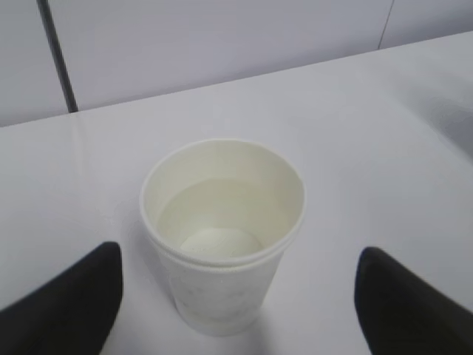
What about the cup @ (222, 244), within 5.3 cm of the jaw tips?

no

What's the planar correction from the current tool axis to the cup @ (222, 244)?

1.2 cm left / 5.8 cm down

